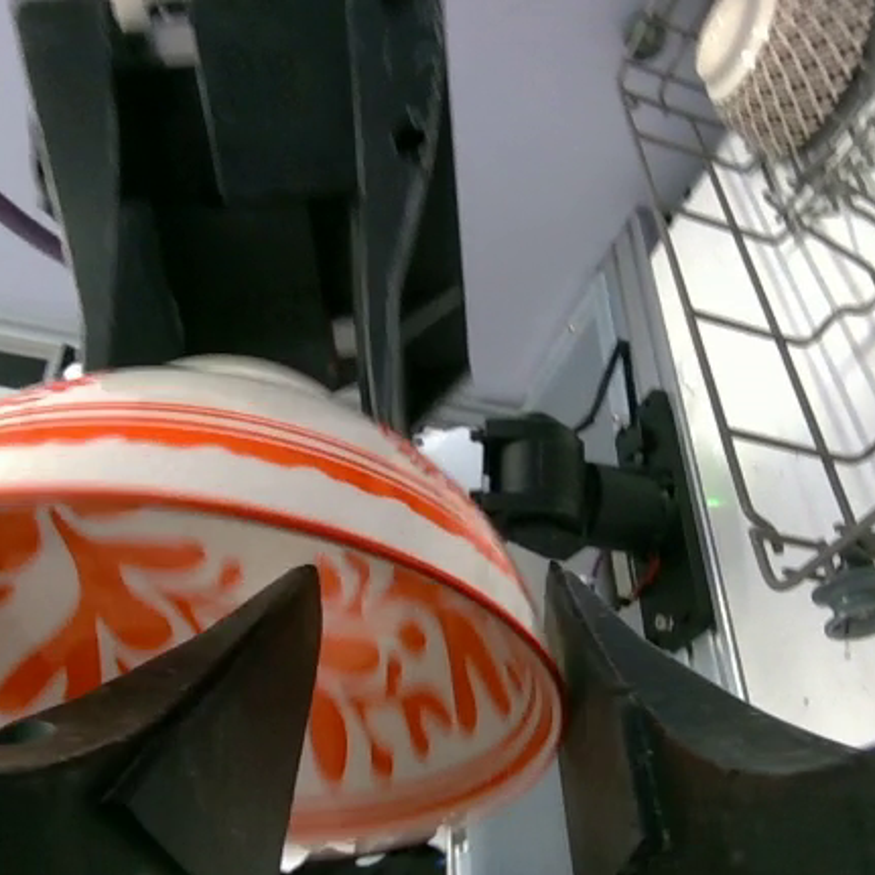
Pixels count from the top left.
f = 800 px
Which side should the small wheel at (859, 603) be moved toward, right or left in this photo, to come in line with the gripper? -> Left.
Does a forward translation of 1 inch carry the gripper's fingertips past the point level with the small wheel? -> No.
